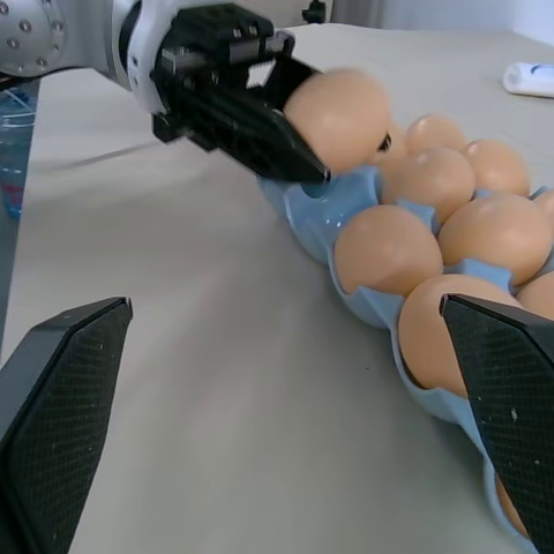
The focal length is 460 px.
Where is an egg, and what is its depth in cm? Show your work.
Pixel: (386, 251)
Opposite edges: (334, 250), (438, 250)
Apparent span = 438 - 334 = 104 px
True span ≈ 4.0 cm
Distance = focal length · true span / apparent span = 460 · 4.0 / 104 = 17.7 cm
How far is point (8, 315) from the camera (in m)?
0.19
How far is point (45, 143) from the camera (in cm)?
32.0
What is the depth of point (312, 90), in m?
0.21
